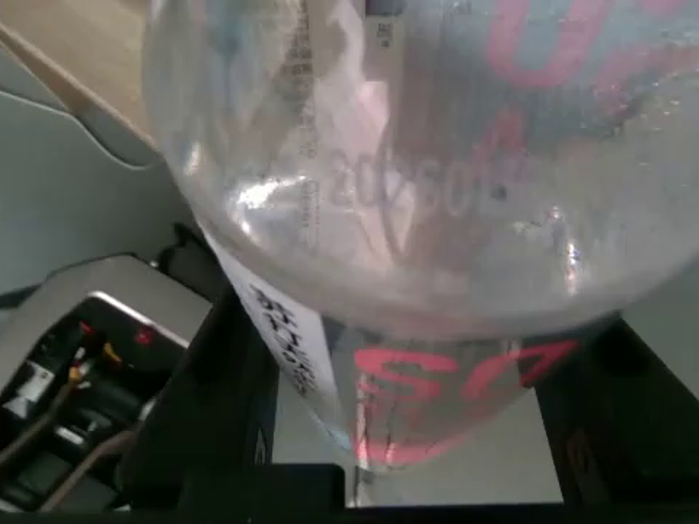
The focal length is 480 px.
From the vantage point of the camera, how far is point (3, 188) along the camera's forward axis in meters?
1.114

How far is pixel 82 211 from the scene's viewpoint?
3.687 ft

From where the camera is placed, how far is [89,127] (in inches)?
45.49

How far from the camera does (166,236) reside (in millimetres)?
1134

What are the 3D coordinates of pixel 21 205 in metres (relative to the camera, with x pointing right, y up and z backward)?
(-0.773, 0.133, -1.112)

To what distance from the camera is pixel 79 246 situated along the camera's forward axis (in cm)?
111.2

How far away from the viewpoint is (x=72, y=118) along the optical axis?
1155 millimetres

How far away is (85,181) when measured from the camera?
113.5 centimetres

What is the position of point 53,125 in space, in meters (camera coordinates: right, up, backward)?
(-0.721, 0.332, -1.147)

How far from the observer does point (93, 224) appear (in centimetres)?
112.2

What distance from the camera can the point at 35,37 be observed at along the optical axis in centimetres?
46.0

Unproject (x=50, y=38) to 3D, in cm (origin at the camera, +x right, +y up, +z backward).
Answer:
(-29.4, 22.0, -46.2)
